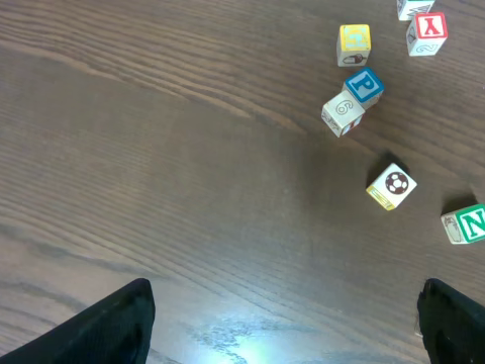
Operator: Side offset from my fingertips to the blue-lettered cube near (x=365, y=86)? (in cm) No need to be exact.
Robot: Right by 8 centimeters
Operator: 10 centimeters forward along the gripper axis — would that still leave it short of the yellow-topped cube near (x=354, y=40)?
Robot: Yes
Operator: What's the planar correction from the current tool axis to the yellow-topped cube near (x=354, y=40)? (in cm) No need to be exact.
Robot: Right by 7 centimeters, up by 5 centimeters
Operator: In gripper-forward terms, how far away is the blue-lettered cube near (x=365, y=86) from the tips? (in cm) No need to be exact.
Robot: 26 centimeters
